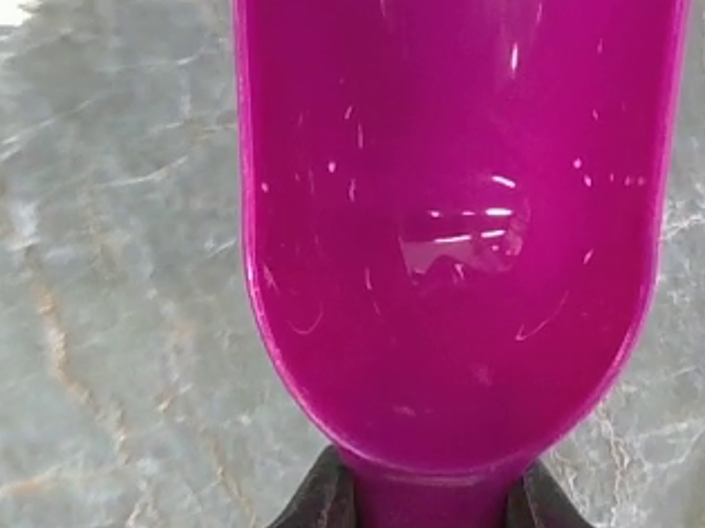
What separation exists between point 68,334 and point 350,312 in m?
0.128

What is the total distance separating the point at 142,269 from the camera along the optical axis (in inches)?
8.72

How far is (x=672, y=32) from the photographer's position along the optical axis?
0.112 metres

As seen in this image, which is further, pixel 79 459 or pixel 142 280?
pixel 79 459

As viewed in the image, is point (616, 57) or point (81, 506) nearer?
point (616, 57)

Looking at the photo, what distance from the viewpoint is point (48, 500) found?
250mm

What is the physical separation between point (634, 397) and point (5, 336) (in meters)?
0.183

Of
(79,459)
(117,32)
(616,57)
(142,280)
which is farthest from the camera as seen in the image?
(79,459)

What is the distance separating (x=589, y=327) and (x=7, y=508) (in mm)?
193

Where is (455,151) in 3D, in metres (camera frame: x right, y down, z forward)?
(0.014, -0.015, 0.117)

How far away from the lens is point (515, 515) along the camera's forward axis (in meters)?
0.111

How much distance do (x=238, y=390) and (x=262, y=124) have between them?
0.453ft

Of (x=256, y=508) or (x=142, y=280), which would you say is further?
(x=256, y=508)

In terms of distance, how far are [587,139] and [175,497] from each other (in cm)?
18.5

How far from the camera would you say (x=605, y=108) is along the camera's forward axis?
11.5 cm

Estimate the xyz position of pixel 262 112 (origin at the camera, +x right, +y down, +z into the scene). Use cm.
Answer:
(-1.1, -1.9, 11.8)

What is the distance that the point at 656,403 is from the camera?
27.5cm

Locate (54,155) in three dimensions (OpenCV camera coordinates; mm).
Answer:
(-65, -23, 205)

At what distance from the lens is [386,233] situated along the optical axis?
0.119 meters

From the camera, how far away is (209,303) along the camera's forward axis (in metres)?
0.229

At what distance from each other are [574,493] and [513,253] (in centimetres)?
19.5

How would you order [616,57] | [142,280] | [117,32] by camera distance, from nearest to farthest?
[616,57]
[117,32]
[142,280]

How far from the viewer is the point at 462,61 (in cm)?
11.5
